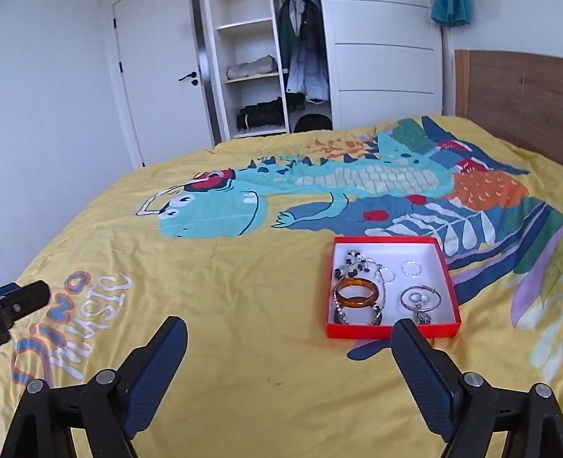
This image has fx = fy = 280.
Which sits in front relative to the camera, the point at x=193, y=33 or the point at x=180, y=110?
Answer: the point at x=193, y=33
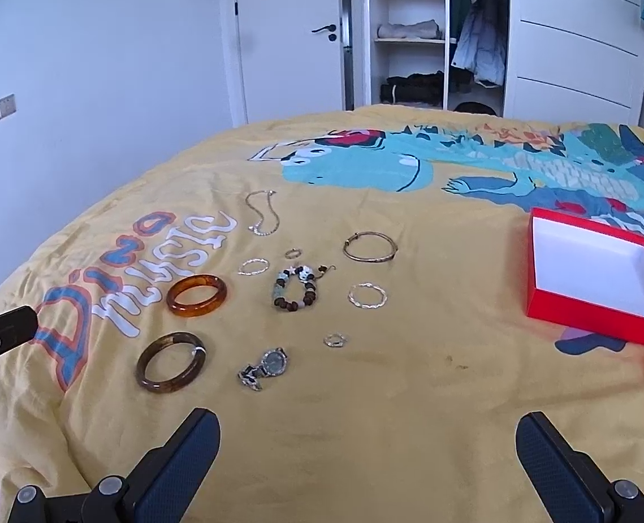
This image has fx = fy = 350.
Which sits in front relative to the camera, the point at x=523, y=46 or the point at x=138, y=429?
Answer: the point at x=138, y=429
